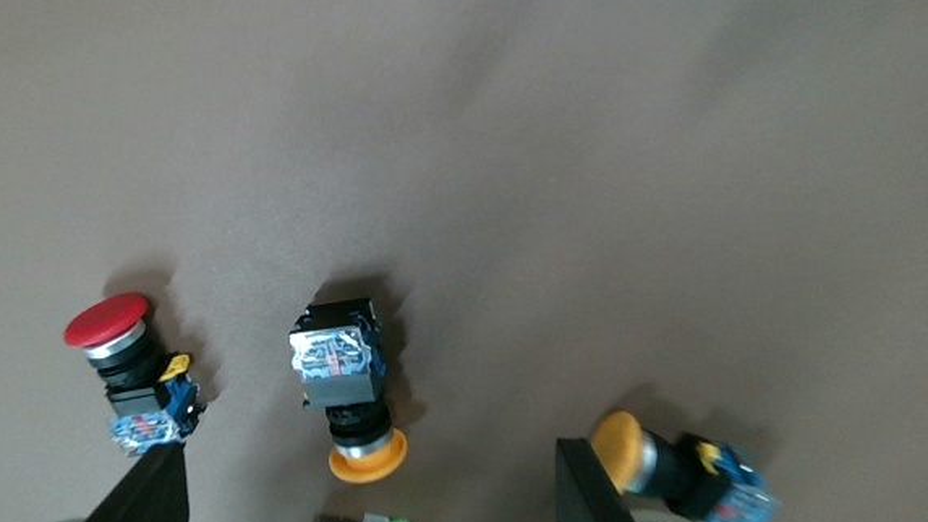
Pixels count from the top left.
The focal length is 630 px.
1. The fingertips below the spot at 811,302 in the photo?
yes
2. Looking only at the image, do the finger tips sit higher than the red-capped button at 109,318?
no
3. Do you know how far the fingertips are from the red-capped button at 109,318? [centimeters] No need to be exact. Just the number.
18
